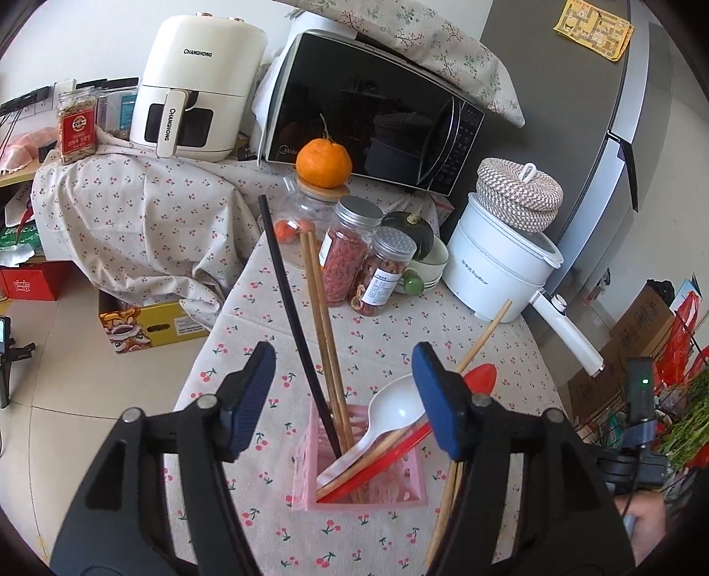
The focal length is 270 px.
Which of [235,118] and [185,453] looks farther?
[235,118]

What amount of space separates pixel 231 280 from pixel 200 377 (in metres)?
0.335

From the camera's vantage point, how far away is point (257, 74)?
17.06 inches

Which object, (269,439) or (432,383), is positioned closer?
(432,383)

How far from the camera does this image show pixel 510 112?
1.464 feet

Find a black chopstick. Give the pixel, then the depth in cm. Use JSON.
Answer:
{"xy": [288, 301], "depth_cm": 13.8}

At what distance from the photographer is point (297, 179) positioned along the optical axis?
388 millimetres

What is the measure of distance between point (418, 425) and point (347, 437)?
0.051 metres

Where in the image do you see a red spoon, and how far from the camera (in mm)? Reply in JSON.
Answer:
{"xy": [477, 375], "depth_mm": 150}

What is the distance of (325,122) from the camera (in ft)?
1.376

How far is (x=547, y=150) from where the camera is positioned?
1.634ft

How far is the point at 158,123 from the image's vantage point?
0.344 meters

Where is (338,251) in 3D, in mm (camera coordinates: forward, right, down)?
(329, -5, -32)

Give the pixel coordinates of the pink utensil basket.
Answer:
(389,490)

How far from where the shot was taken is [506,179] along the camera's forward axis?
344mm

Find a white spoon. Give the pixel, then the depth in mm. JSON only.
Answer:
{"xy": [389, 410], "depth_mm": 156}

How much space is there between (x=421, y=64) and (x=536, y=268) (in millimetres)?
423

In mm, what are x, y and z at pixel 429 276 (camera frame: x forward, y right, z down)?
(427, 141, -3)

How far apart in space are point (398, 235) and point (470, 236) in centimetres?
18.0

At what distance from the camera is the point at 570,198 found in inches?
18.31

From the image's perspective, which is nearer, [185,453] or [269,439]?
[185,453]
